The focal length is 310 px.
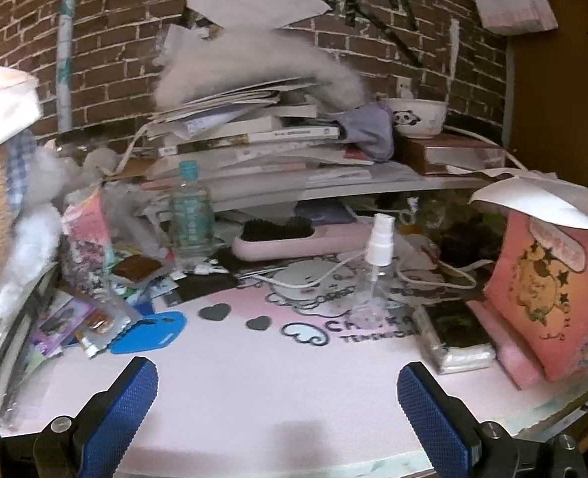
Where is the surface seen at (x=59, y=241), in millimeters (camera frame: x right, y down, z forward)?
(-228, -6, 239)

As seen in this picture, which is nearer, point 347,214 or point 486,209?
point 347,214

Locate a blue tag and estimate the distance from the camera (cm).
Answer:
(149, 332), 23.1 cm

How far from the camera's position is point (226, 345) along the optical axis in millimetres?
228

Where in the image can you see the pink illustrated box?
(574,295)

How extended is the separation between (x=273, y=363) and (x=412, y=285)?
0.617 ft

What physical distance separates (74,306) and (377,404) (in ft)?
0.90

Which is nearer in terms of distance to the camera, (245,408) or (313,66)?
(245,408)

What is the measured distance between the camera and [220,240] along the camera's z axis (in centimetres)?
37.5

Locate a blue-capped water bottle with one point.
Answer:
[188, 215]

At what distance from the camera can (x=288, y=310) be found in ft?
0.90

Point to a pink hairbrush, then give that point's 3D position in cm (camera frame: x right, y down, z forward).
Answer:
(293, 237), at (-0.1, -0.2, 34.9)

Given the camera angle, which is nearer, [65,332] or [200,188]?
[65,332]

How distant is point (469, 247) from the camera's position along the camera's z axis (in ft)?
1.13

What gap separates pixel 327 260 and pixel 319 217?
67mm

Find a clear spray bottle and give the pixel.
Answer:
(375, 261)

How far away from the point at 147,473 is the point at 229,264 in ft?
0.79

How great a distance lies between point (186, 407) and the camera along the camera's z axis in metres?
0.17

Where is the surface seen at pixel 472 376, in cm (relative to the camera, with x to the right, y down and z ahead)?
(14.6, 10.4, 20.0)

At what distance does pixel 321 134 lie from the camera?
1.338 ft

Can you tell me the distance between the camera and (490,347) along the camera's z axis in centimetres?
21.0

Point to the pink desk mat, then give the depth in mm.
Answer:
[274, 377], 202 mm

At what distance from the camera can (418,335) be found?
9.75 inches
